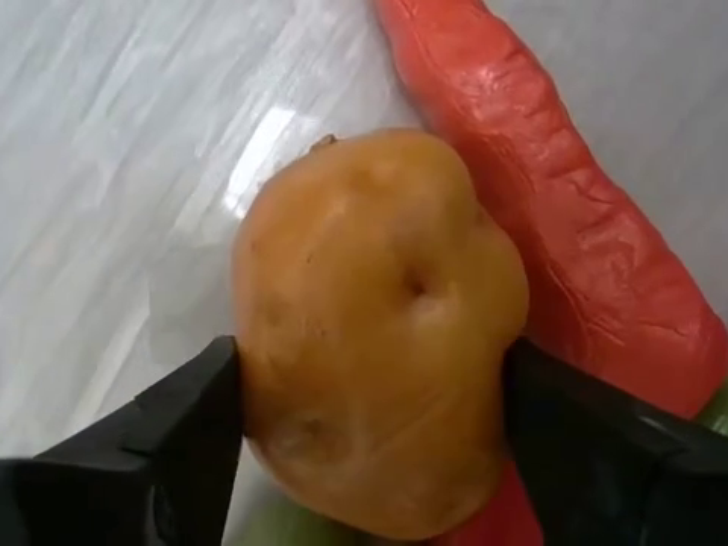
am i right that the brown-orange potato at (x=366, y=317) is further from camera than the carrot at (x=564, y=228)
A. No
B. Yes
A

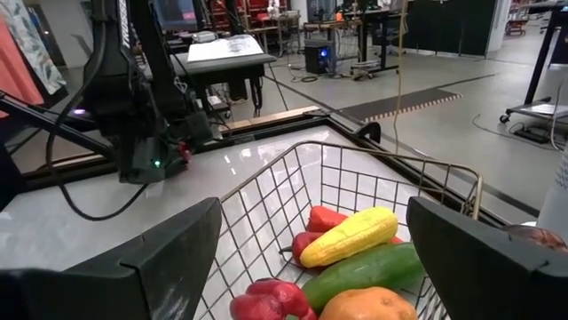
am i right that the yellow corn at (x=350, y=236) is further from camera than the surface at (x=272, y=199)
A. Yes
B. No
B

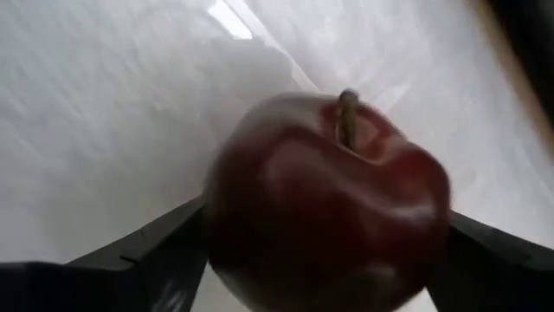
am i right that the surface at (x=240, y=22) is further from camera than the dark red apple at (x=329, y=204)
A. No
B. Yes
B

